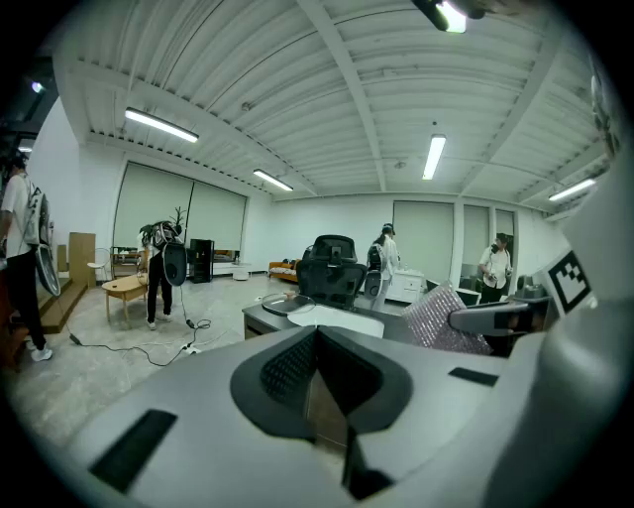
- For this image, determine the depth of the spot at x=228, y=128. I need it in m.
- about 1.779 m
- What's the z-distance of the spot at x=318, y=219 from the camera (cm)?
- about 446.6 cm
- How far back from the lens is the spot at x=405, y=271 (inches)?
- about 122.5 in
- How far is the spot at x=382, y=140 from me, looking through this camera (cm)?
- about 191.4 cm
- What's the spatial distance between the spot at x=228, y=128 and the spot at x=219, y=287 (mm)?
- about 3185 mm
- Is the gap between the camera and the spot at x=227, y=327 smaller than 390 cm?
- yes
